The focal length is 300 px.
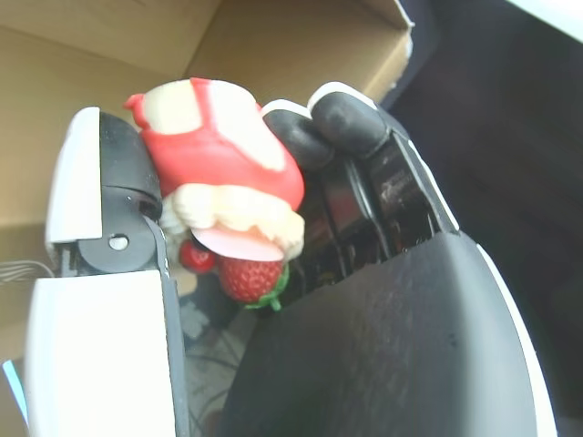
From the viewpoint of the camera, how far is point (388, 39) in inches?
7.27

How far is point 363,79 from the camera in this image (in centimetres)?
19.3
